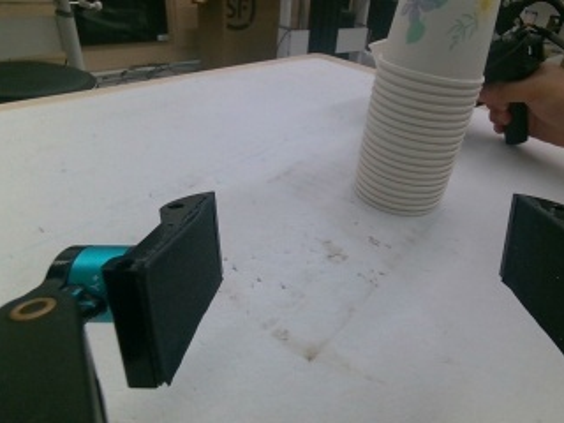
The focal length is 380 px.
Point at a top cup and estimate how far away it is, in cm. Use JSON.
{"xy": [441, 32], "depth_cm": 22.0}
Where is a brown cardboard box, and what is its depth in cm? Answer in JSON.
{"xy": [238, 22], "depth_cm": 237.1}
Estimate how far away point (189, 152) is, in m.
0.321
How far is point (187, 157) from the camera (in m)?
0.313
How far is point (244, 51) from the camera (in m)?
2.488
